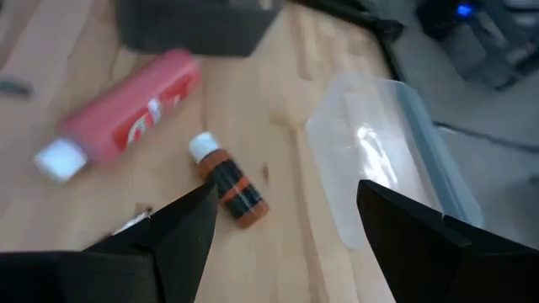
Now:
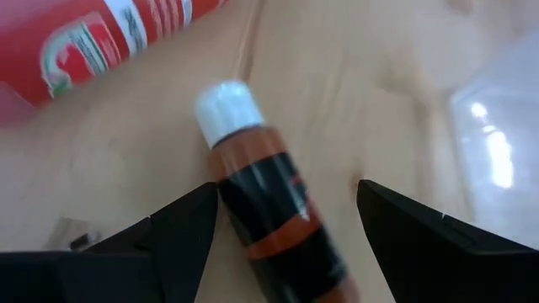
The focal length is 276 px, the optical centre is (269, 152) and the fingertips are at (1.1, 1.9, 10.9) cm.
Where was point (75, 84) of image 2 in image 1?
[134, 141]
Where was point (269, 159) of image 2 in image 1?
[225, 162]
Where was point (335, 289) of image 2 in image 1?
[257, 205]
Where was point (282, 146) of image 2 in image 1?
[232, 155]
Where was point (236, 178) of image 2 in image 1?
[213, 171]
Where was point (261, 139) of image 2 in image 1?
[220, 154]
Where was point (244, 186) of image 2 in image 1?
[216, 175]
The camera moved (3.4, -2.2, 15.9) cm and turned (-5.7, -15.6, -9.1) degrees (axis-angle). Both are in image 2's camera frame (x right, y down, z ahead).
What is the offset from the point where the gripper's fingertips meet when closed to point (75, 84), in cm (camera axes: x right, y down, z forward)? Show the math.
Match in image 1: (134, 141)
Lens distortion: small
Without the rotation = (134, 141) rotated by (5.7, 15.6, 9.1) degrees = (222, 101)
Shift in x = 222 - 75 = 147 px
Pixels from centre = 222 - 269 = -47 px
Depth = (focal length · move right - pixels from centre · move ahead) / shift = (276 · 3.4 - (-47) · 15.9) / 147 = (938.4 - (-747.3)) / 147 = 1685.7 / 147 = 11.5 cm
Right of the camera = (x - centre x) · depth / focal length = (75 - 269) · 11.5 / 276 = -8.1 cm
Down from the camera = (y - centre y) · depth / focal length = (84 - 152) · 11.5 / 276 = -2.8 cm
Offset = (right, down, depth) - fingertips = (-8.1, -2.8, 11.5) - (1.1, 1.9, 10.9) = (-9.2, -4.7, 0.6) cm
If I closed now, would that point be between the fingertips? no
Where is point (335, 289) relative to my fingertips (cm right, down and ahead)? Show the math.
Match in image 1: (257, 205)
Lens distortion: small
Without the rotation = (257, 205) rotated by (5.7, 15.6, 9.1) degrees = (326, 181)
Shift in y = 181 - 289 = -108 px
Pixels from centre = 181 - 152 = 29 px
Depth = (focal length · move down - pixels from centre · move ahead) / shift = (276 · (-2.2) - 29 · 15.9) / (-108) = (-607.2 - 461.1) / (-108) = -1068.3 / (-108) = 9.9 cm
Right of the camera = (x - centre x) · depth / focal length = (335 - 269) · 9.9 / 276 = 2.4 cm
Down from the camera = (y - centre y) · depth / focal length = (289 - 152) · 9.9 / 276 = 4.9 cm
Offset = (right, down, depth) - fingertips = (2.4, 4.9, 9.9) - (1.1, 1.9, 10.9) = (1.3, 3.0, -1.0) cm
If I closed now, would that point be between the fingertips? no
